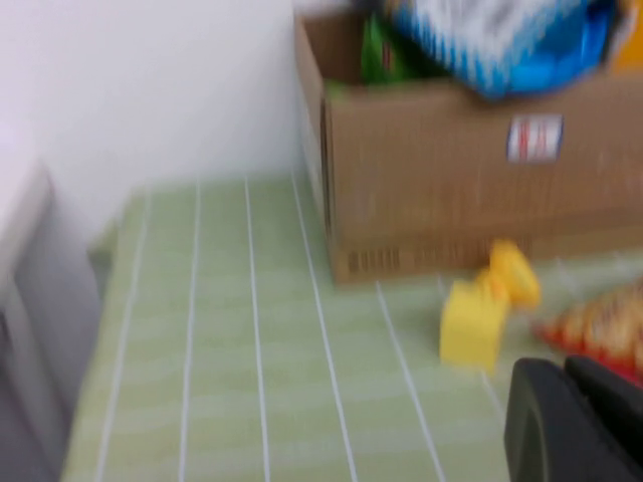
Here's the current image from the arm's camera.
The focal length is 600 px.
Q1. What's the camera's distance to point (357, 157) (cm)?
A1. 40.4 cm

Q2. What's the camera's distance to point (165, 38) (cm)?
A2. 54.7 cm

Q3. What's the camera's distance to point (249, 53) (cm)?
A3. 56.2 cm

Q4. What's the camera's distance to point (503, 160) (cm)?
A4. 42.0 cm

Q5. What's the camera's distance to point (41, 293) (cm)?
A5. 68.0 cm

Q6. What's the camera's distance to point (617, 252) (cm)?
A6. 48.1 cm

